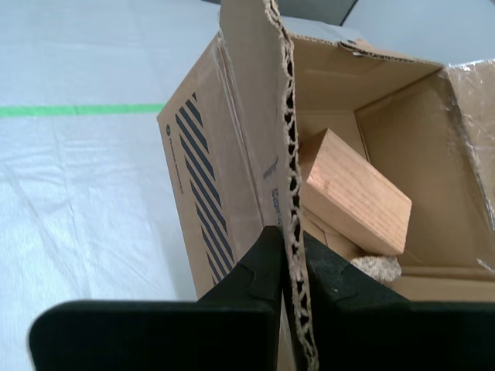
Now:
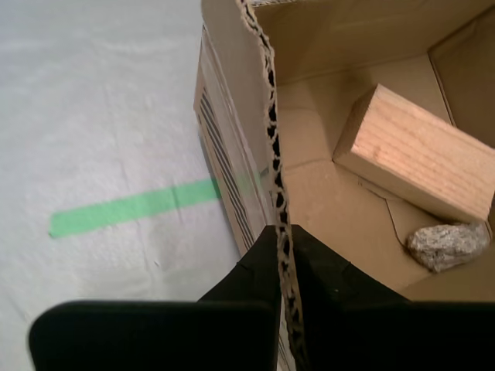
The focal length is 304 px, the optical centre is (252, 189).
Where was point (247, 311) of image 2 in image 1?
on the gripper
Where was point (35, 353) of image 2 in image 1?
on the gripper
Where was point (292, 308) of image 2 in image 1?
on the gripper
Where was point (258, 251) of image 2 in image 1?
on the gripper
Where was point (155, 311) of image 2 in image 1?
on the gripper
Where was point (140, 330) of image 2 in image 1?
on the gripper
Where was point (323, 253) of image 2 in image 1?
on the gripper
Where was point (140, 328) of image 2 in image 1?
on the gripper
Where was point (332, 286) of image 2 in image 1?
on the gripper
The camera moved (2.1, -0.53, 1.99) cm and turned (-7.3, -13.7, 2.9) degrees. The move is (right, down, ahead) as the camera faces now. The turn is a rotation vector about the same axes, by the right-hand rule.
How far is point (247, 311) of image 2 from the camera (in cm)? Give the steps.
Same point in image 1: it moves with the camera, so can't triangulate
Estimated depth ≈ 3.3 cm
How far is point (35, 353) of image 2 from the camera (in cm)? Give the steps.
Same point in image 1: it moves with the camera, so can't triangulate
Estimated depth ≈ 3.5 cm
